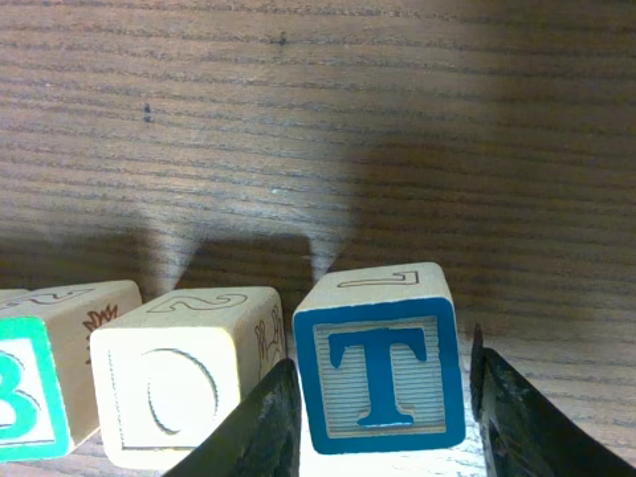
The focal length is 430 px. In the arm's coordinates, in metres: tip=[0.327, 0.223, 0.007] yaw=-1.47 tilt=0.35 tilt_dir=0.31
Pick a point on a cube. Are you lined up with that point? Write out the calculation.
Cube: at (27, 402)
Going straight down, the gripper lands at: (376, 394)
Gap right in the image ≈ -0.070 m
Gap up in the image ≈ 0.002 m
Image right, in the arm's axes = (cos(yaw), sin(yaw)) = (cos(-1.47), sin(-1.47)) = (0.101, -0.995)
Image up, in the arm's axes = (-sin(yaw), cos(yaw)) = (0.995, 0.101)
Move = gap right × image right + gap up × image up = -0.070 × (0.101, -0.995) + 0.002 × (0.995, 0.101) = (-0.005, 0.070) m
Target = tip + move = (0.327, 0.223) + (-0.005, 0.070) = (0.322, 0.293) m
Length of the move = √((-0.005)² + 0.070²) = 0.070 m
Lined up (within 0.02 m)? 0.070 ≥ 0.02, so no
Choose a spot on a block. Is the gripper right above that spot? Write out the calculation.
Block: at (374, 317)
Going straight down, the gripper lands at: (376, 394)
Gap right in the image ≈ 0.000 m
Gap up in the image ≈ 0.021 m
Image right, in the arm's axes = (cos(yaw), sin(yaw)) = (cos(-1.47), sin(-1.47)) = (0.101, -0.995)
Image up, in the arm's axes = (-sin(yaw), cos(yaw)) = (0.995, 0.101)
Move = gap right × image right + gap up × image up = 0.000 × (0.101, -0.995) + 0.021 × (0.995, 0.101) = (0.021, 0.002) m
Target = tip + move = (0.327, 0.223) + (0.021, 0.002) = (0.348, 0.225) m
Length of the move = √(0.021² + 0.002²) = 0.021 m
Lined up (within 0.02 m)? 0.021 ≥ 0.02, so no
